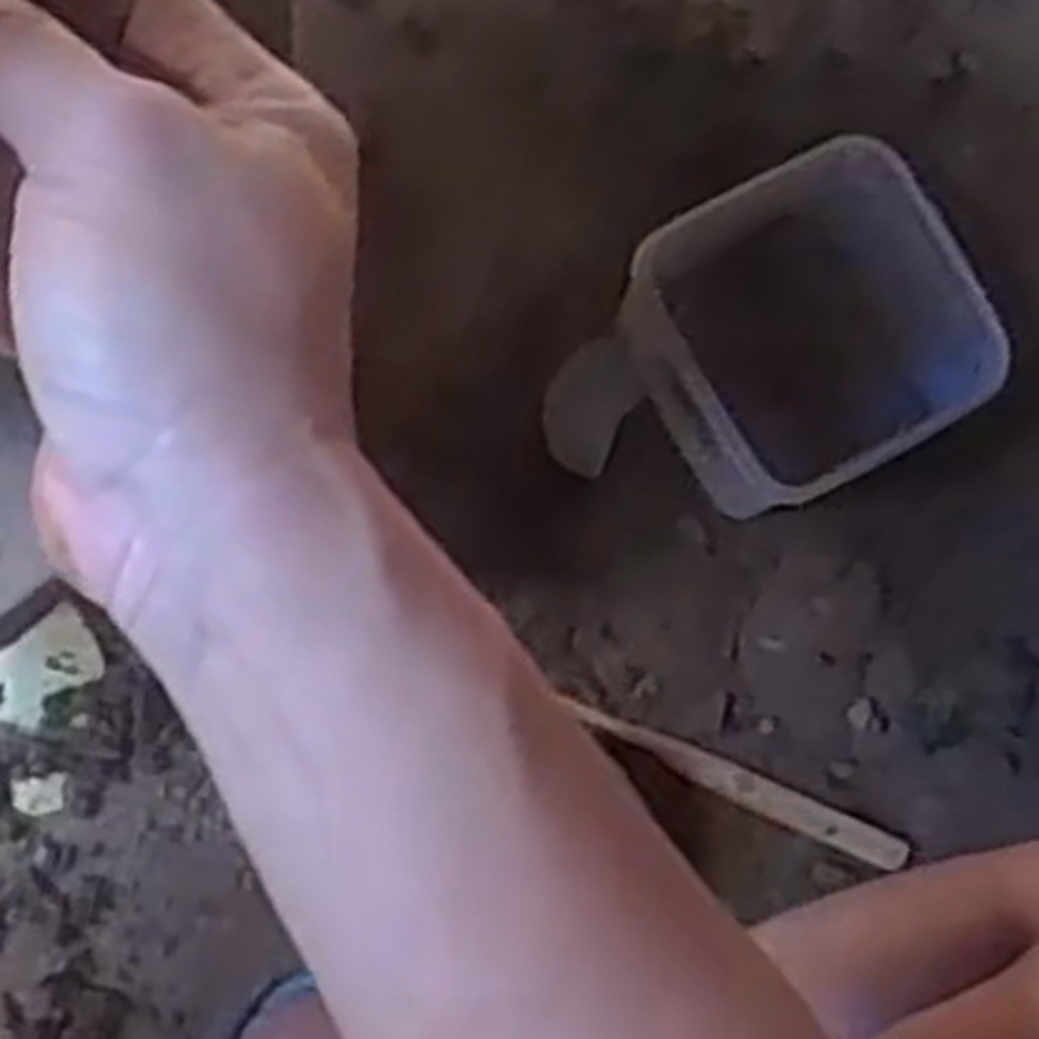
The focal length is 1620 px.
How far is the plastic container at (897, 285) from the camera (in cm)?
73.5
